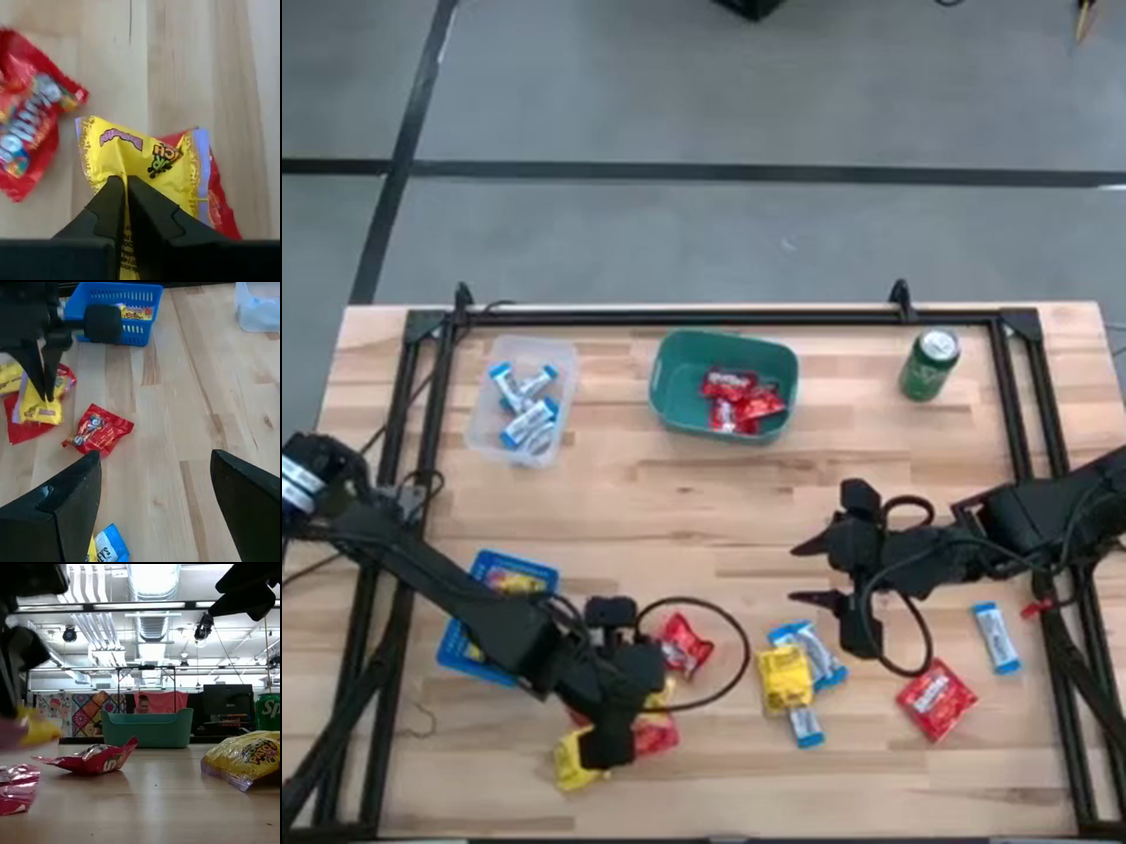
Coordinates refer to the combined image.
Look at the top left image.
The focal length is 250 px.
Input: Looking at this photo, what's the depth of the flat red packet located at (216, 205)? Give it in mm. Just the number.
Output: 156
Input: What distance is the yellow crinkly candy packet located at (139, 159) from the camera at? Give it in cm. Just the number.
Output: 11.3
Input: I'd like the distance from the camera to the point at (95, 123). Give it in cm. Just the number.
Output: 11.5
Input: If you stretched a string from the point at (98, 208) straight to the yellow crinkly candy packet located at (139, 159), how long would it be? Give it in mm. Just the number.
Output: 43
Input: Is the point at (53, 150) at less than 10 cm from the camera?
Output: No
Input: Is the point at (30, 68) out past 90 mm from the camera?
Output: Yes
